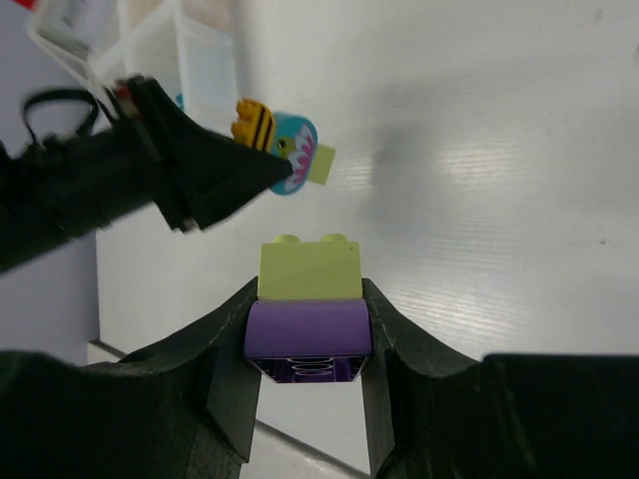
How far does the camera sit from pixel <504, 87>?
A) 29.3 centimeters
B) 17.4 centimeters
A
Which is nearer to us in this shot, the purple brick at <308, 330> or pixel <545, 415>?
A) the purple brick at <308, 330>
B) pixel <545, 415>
B
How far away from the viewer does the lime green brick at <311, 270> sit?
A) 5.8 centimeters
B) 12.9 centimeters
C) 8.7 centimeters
B
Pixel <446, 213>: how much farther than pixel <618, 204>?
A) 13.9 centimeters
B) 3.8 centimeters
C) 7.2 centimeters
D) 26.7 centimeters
C
